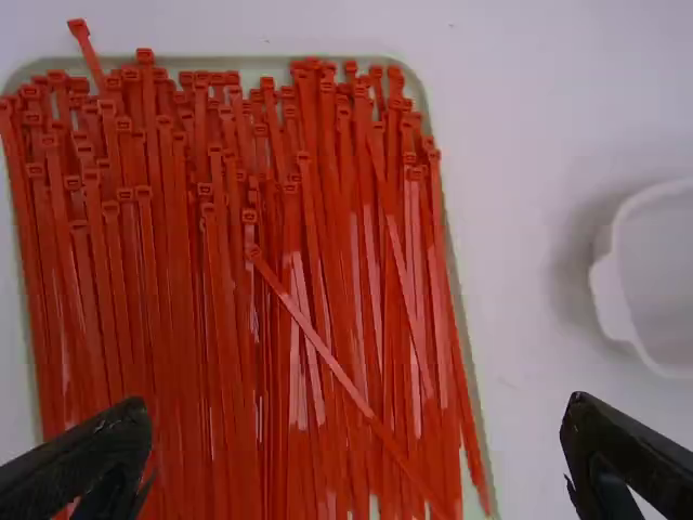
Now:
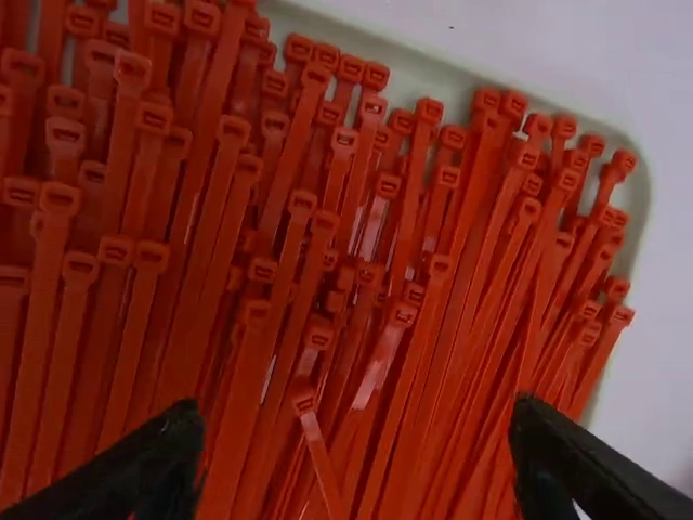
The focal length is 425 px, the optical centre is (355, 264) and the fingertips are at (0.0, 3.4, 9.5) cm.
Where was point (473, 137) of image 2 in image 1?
[296, 87]
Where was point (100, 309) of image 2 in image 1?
[126, 228]
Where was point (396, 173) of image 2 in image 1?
[263, 122]
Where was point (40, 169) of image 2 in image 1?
[77, 170]
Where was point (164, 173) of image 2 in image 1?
[137, 151]
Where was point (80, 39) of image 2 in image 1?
[77, 109]
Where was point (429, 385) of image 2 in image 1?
[329, 227]
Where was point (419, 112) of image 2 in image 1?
[262, 85]
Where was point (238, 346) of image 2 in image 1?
[205, 231]
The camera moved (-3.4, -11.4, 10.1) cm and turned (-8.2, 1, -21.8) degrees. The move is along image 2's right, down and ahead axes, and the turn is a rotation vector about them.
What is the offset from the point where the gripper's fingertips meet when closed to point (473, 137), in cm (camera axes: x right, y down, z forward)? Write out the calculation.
Match in image 1: (296, 87)
Lens distortion: small
Without the rotation = (296, 87) rotated by (8.2, -1, 21.8) degrees = (371, 0)
Shift in y = 0 - 137 = -137 px
Pixels from centre = 0 - 264 = -264 px
Depth = (focal length * move down - pixels from centre * move ahead) / shift = (425 * (-11.4) - (-264) * 10.1) / (-137) = (-4845 - (-2666.4)) / (-137) = -2178.6 / (-137) = 15.9 cm
Right of the camera = (x - centre x) * depth / focal length = (473 - 355) * 15.9 / 425 = 4.4 cm
Down from the camera = (y - centre y) * depth / focal length = (137 - 264) * 15.9 / 425 = -4.8 cm
Offset = (right, down, depth) - fingertips = (4.4, -4.8, 15.9) - (0.0, 3.4, 9.5) = (4.4, -8.2, 6.4) cm
If I closed now, would that point be between the fingertips? no
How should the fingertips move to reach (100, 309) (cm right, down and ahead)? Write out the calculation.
Match in image 1: (126, 228)
Lens distortion: small
Without the rotation = (126, 228) rotated by (8.2, -1, 21.8) degrees = (151, 77)
Shift in y = 77 - 309 = -232 px
Pixels from centre = 77 - 264 = -187 px
Depth = (focal length * move down - pixels from centre * move ahead) / shift = (425 * (-11.4) - (-187) * 10.1) / (-232) = (-4845 - (-1888.7)) / (-232) = -2956.3 / (-232) = 12.7 cm
Right of the camera = (x - centre x) * depth / focal length = (100 - 355) * 12.7 / 425 = -7.6 cm
Down from the camera = (y - centre y) * depth / focal length = (309 - 264) * 12.7 / 425 = 1.3 cm
Offset = (right, down, depth) - fingertips = (-7.6, 1.3, 12.7) - (0.0, 3.4, 9.5) = (-7.6, -2.1, 3.2) cm
If I closed now, would that point be between the fingertips? no
